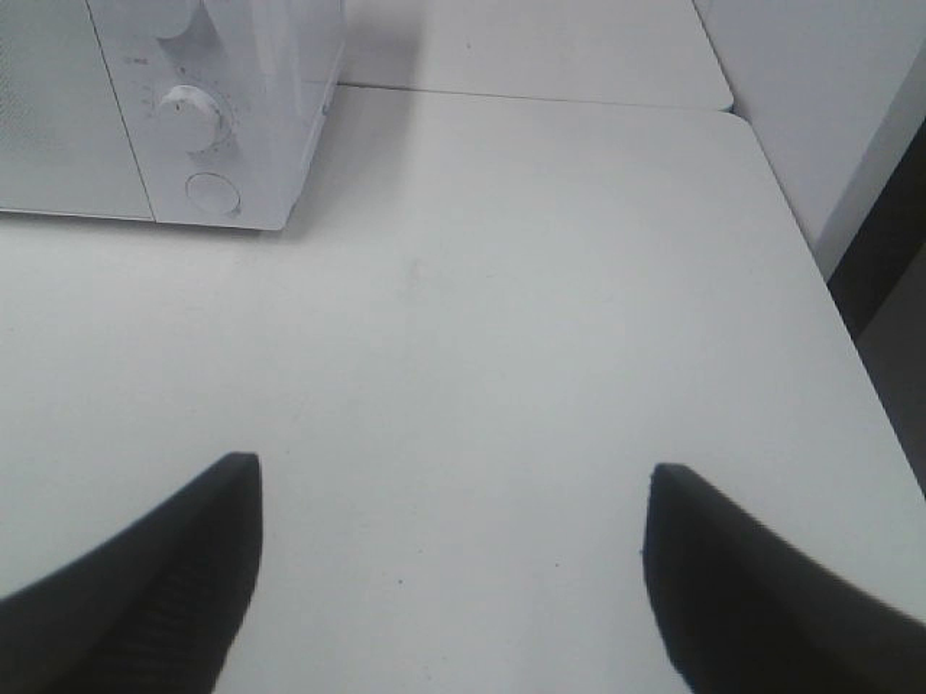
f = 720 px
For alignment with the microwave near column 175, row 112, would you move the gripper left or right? left
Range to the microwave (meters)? 0.438 metres
